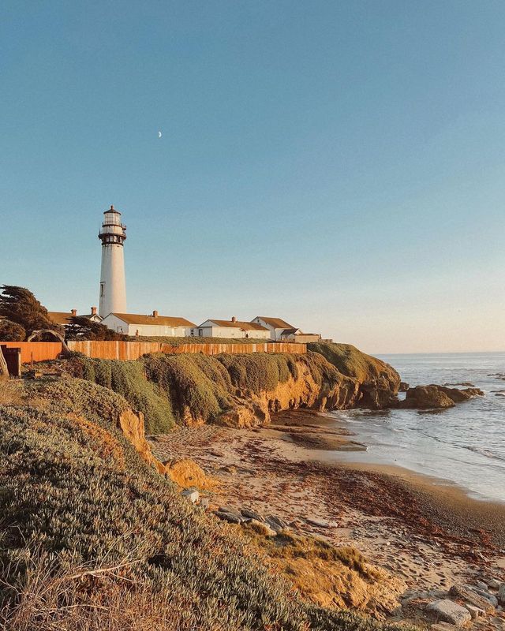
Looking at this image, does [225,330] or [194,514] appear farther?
[225,330]

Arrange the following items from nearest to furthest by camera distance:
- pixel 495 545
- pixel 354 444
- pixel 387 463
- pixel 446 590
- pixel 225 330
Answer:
1. pixel 446 590
2. pixel 495 545
3. pixel 387 463
4. pixel 354 444
5. pixel 225 330

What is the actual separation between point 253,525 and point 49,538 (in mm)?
5504

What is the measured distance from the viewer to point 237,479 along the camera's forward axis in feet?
49.2

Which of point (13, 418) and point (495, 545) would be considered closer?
point (13, 418)

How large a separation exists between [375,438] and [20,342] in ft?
76.4

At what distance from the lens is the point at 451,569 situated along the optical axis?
31.8ft

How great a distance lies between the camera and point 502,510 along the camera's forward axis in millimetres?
14195

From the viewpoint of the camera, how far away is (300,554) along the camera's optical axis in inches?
304

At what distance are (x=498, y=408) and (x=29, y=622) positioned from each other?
48403 mm

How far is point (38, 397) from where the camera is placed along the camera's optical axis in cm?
1341

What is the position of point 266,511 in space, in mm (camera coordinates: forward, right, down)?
(11695, 410, 5821)

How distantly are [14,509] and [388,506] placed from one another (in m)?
12.9

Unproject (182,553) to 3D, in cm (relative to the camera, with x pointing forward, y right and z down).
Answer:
(472, -84, 285)

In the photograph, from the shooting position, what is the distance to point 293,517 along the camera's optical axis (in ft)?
38.1

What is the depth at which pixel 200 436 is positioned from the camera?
2252 centimetres

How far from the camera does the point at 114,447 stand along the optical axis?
1034 centimetres

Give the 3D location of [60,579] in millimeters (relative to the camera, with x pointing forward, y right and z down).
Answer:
(3256, -1588, 2182)

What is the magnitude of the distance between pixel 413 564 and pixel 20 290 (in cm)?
2865

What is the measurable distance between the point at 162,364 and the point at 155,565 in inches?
964

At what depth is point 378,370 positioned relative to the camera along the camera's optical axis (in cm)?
5194

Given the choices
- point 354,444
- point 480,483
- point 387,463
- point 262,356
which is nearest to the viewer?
point 480,483
